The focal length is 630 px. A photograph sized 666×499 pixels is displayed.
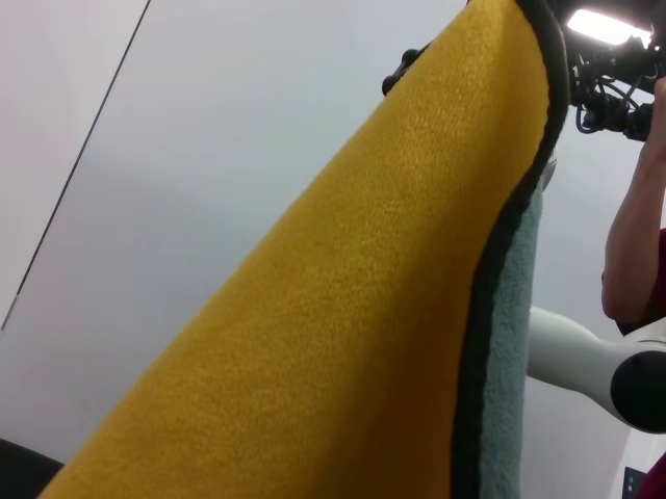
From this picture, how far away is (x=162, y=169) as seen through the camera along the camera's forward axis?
2.596 ft

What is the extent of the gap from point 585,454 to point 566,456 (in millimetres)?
26

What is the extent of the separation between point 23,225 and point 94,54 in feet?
0.70

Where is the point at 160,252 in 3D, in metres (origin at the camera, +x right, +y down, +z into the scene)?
(-0.203, 0.000, 0.782)

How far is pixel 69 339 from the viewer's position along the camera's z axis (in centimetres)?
76.0

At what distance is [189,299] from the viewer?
78.0 cm

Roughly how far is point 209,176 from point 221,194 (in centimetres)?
2.8

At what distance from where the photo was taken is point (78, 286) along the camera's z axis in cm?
76.7

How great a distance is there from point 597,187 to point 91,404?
2.829 ft

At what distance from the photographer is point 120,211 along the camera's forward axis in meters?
0.78

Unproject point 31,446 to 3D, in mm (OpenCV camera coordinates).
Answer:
(-343, 227, 747)

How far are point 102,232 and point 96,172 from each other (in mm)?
75

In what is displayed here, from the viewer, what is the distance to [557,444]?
83.8 cm

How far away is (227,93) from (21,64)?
24.6cm

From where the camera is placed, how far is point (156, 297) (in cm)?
77.7

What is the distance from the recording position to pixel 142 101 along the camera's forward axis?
2.608 feet

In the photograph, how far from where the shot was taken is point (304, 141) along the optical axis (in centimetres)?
81.1

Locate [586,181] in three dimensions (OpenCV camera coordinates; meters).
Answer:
(0.443, -0.121, 1.088)
